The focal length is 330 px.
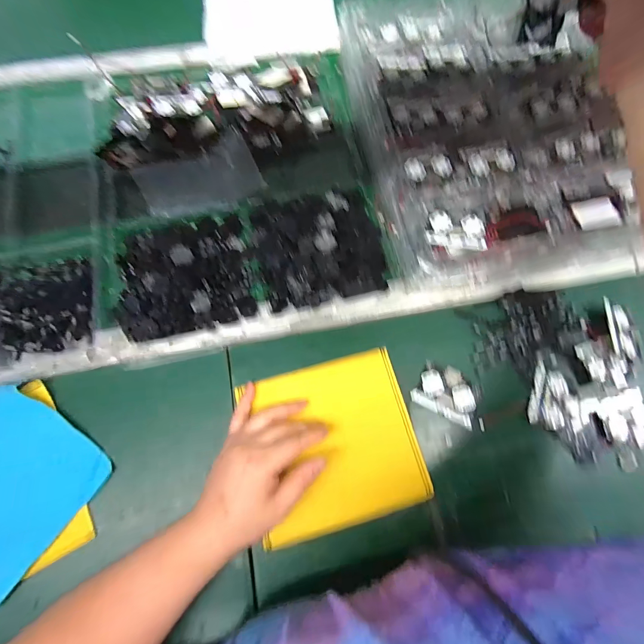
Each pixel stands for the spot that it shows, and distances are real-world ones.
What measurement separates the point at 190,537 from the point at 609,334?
0.47 meters

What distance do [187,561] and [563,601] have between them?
25.5cm

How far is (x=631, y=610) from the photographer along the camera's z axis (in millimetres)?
153

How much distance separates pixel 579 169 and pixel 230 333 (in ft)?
1.48

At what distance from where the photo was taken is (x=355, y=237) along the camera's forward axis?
0.40m

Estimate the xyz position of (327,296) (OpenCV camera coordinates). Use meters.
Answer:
(0.006, -0.029, 0.384)

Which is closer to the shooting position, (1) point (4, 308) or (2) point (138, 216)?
(1) point (4, 308)

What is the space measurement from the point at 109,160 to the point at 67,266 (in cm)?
15.3

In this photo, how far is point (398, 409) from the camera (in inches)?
14.00

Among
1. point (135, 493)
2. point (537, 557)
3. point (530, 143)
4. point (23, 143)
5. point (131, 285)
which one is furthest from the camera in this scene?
point (23, 143)

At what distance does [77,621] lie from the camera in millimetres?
252

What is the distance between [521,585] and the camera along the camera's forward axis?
208mm

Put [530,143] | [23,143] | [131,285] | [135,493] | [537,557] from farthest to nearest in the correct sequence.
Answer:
[23,143]
[530,143]
[131,285]
[135,493]
[537,557]

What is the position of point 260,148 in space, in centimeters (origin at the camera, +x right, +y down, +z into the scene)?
(-8.2, -23.1, 44.4)

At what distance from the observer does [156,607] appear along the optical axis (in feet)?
0.84

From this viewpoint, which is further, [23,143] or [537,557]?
[23,143]

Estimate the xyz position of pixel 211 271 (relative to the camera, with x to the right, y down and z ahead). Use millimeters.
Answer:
(-125, -57, 378)

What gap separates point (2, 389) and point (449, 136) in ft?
1.90

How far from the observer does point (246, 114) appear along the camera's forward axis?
45.2 centimetres

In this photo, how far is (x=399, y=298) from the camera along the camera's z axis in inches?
15.50

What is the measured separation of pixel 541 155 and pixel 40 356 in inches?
24.34

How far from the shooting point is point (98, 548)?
31.8 centimetres

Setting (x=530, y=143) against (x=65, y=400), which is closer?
(x=65, y=400)
